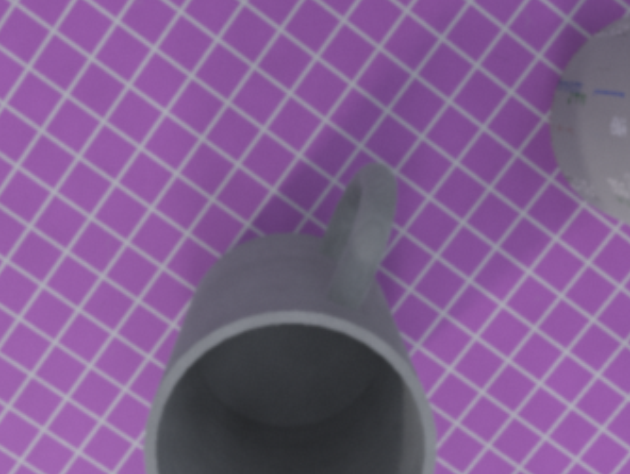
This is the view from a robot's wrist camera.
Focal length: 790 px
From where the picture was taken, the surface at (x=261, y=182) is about eleven inches away.
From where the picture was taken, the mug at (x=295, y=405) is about twelve inches away.
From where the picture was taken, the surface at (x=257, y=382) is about twelve inches away.
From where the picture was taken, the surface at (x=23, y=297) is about eleven inches away.
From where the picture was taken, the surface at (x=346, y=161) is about eleven inches away.
